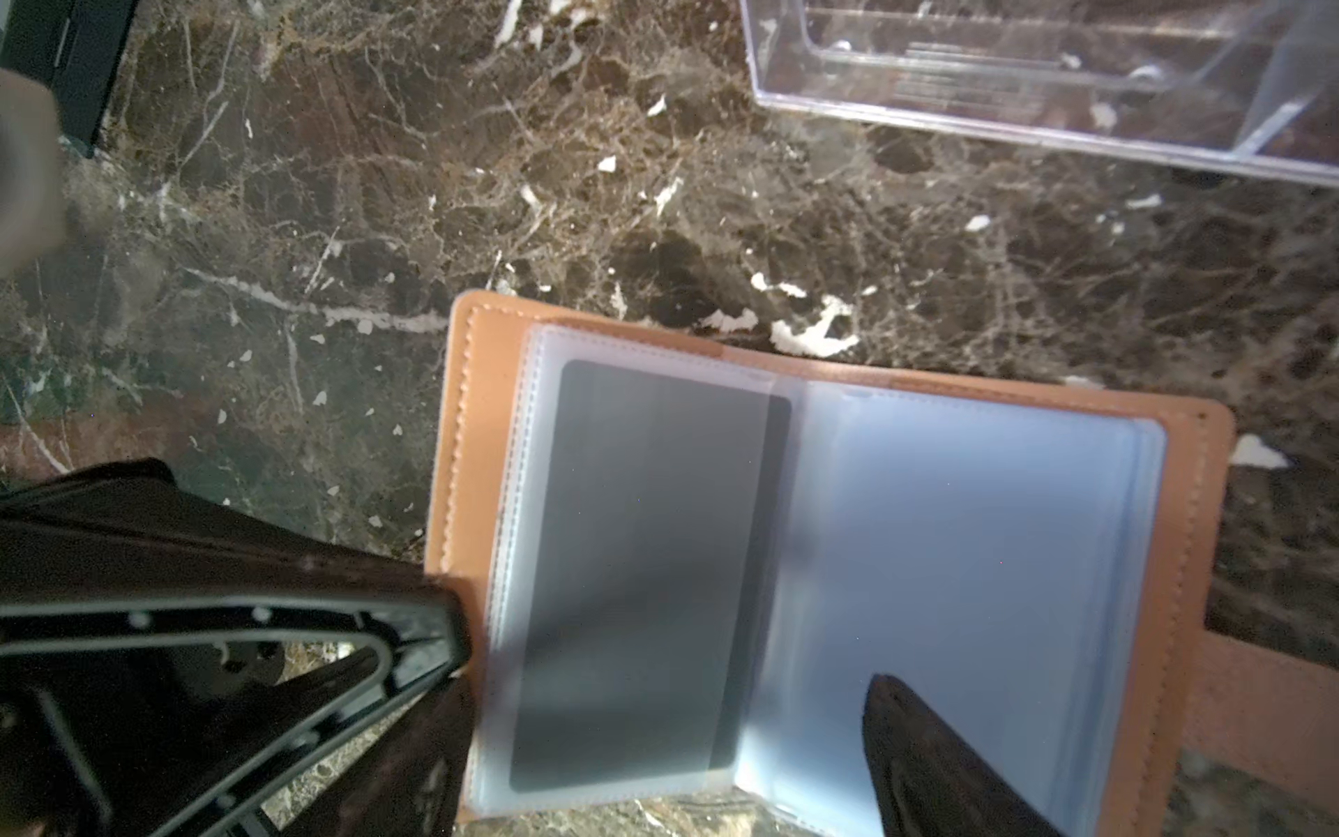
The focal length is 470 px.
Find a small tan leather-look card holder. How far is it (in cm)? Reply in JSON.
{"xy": [1020, 542], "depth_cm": 9.5}
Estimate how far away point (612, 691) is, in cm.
9.8
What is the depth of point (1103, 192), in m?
0.10
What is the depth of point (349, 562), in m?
0.09
